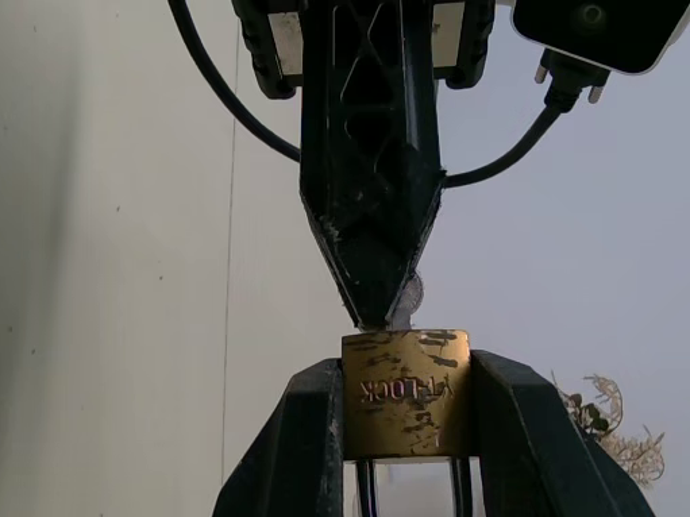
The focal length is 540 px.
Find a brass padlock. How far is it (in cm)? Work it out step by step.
Position in the image: (404, 393)
Endpoints: (405, 330), (409, 456)
Apparent size = sqrt((409 - 405)**2 + (456 - 330)**2) = 126 px
Actual size ~ 2.2 cm
Depth = focal length * actual size / apparent size = 540 * 2.2 / 126 = 9.4 cm
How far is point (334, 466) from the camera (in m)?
0.07
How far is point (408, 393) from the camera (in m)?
0.09
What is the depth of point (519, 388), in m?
0.08
